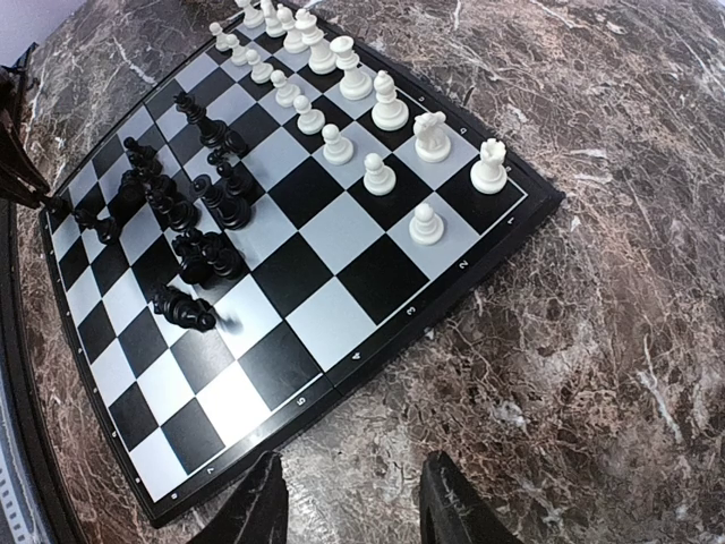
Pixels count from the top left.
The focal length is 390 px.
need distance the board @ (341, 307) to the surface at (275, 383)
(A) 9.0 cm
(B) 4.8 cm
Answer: B
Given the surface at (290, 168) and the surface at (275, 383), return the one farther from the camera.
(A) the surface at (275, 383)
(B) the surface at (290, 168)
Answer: B
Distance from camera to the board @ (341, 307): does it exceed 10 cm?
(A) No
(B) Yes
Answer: B
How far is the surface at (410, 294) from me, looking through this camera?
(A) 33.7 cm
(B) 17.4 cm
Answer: B
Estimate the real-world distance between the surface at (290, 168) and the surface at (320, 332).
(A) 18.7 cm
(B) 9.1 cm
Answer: B
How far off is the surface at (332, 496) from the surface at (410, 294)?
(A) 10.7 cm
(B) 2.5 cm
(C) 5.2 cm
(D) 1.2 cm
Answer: A
